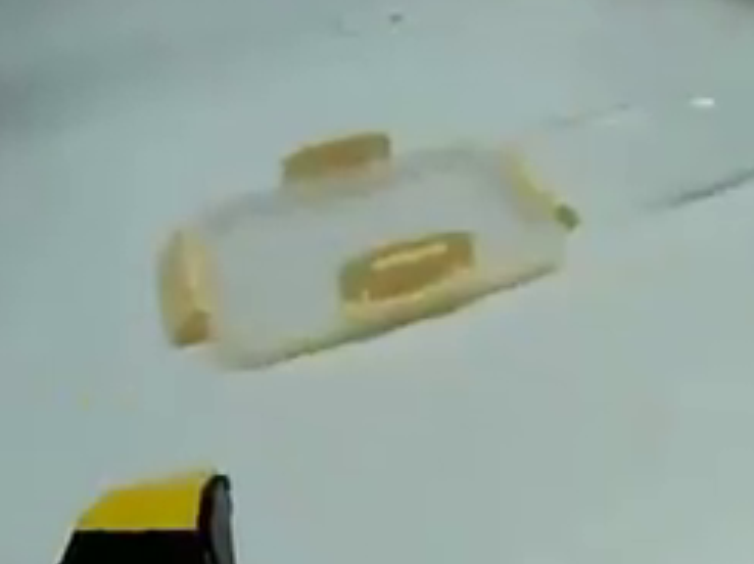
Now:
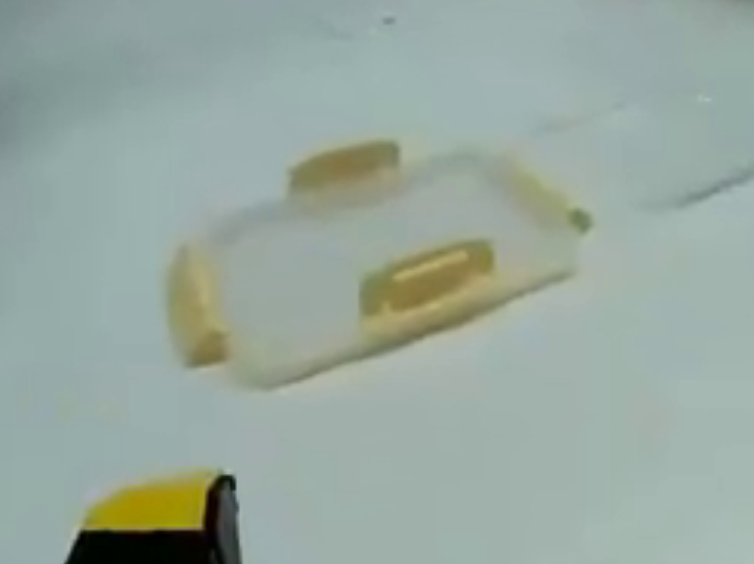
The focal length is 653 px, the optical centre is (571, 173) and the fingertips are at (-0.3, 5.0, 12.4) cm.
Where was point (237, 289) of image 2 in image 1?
[227, 275]
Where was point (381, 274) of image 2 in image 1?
[360, 261]
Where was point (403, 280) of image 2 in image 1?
[382, 268]
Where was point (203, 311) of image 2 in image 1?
[191, 293]
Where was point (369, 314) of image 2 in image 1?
[348, 300]
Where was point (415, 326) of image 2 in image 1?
[397, 314]
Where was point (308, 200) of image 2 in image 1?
[299, 190]
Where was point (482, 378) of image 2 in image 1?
[458, 367]
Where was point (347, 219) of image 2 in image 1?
[337, 209]
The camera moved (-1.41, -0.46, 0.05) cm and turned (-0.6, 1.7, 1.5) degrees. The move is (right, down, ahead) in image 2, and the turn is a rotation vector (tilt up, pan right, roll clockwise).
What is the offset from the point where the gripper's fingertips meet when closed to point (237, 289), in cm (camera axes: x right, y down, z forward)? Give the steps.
Match in image 1: (227, 275)
Lens distortion: too large to triangulate
Depth by eye: about 26.5 cm
Right of the camera: about -15.1 cm
Down from the camera: about 5.3 cm
Offset = (right, down, depth) - fingertips = (-15.1, 5.3, 26.5) - (-0.3, 5.0, 12.4) = (-14.8, 0.3, 14.1) cm
If I closed now, would that point be between the fingertips? no
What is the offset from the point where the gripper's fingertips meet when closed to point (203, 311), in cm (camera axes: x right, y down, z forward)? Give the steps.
Match in image 1: (191, 293)
Lens distortion: too large to triangulate
Depth by eye: about 23.4 cm
Right of the camera: about -15.1 cm
Down from the camera: about 5.7 cm
Offset = (right, down, depth) - fingertips = (-15.1, 5.7, 23.4) - (-0.3, 5.0, 12.4) = (-14.8, 0.7, 11.0) cm
If I closed now, would that point be between the fingertips? no
